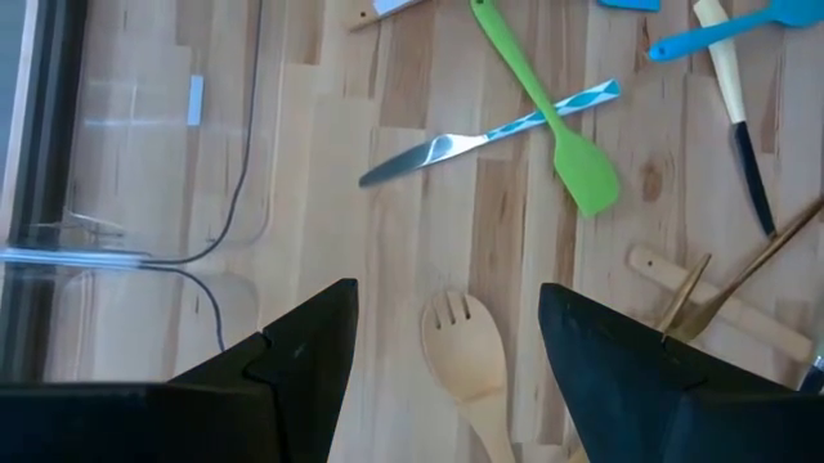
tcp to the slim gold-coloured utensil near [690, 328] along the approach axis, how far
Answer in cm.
20.1cm.
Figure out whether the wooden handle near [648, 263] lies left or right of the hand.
Right.
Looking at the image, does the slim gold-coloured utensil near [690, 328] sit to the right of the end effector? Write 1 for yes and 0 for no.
1
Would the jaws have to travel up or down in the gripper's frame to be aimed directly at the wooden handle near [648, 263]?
Down.
